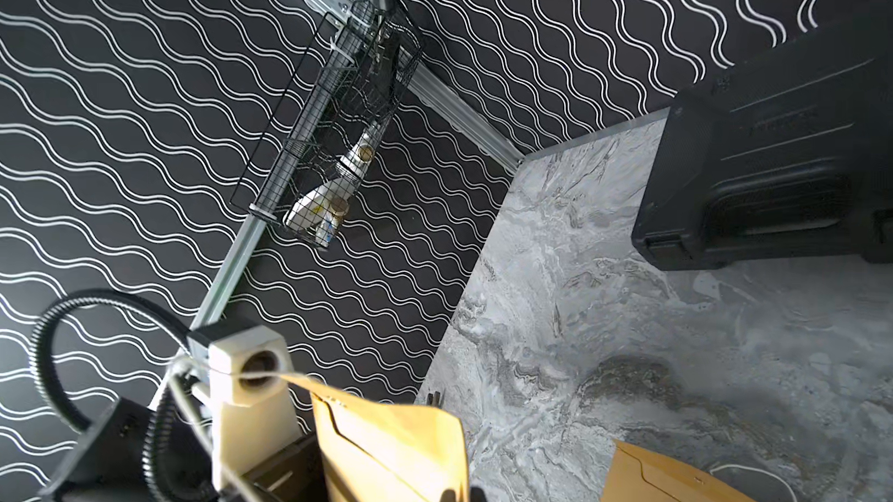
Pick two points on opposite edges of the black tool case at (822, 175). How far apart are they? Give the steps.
Real size ≈ 18.4 cm
Edge pixels: (817, 29), (826, 254)
Apparent size = √((826 − 817)² + (254 − 29)²) = 225 px
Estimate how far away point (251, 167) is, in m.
0.622
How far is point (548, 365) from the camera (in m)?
0.492
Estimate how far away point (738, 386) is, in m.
0.309
